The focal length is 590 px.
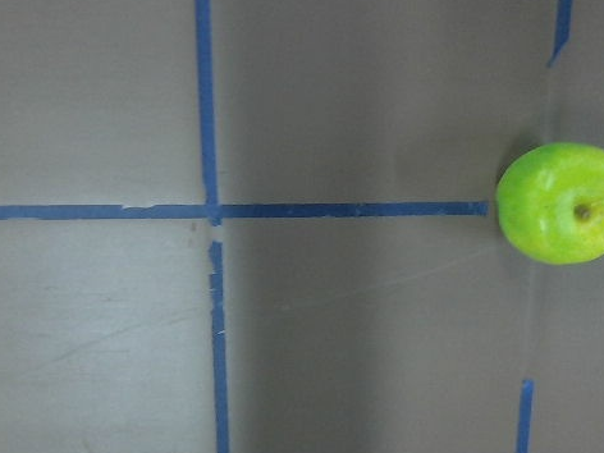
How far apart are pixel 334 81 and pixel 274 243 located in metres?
0.120

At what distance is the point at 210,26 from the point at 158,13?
0.115ft

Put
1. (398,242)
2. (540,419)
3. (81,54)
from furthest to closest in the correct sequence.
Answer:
(540,419) > (398,242) > (81,54)

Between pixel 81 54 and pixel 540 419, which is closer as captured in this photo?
pixel 81 54

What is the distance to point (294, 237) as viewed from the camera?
0.429 metres

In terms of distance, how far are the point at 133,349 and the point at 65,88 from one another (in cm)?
19.1

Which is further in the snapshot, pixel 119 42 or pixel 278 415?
pixel 278 415

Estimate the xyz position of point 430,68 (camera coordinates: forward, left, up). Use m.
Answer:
(0.418, -0.088, 0.108)

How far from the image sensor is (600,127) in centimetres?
43.7

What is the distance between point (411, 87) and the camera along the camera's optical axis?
1.373ft

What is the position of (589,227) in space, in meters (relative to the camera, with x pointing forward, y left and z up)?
(0.380, -0.179, -0.001)

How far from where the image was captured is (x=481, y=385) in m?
0.464

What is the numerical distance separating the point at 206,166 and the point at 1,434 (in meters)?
0.258

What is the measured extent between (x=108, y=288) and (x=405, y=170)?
0.230 m

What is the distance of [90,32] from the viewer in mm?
393

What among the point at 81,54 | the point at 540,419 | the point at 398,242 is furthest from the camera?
the point at 540,419

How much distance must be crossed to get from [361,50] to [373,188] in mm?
94

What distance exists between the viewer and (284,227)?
1.403ft

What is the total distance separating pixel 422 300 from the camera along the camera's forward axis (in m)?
0.447

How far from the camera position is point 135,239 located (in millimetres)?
419

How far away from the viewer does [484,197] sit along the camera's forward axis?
0.438m

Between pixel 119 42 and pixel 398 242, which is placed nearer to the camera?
pixel 119 42

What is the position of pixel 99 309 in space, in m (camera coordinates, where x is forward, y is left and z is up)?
(0.426, 0.148, -0.060)
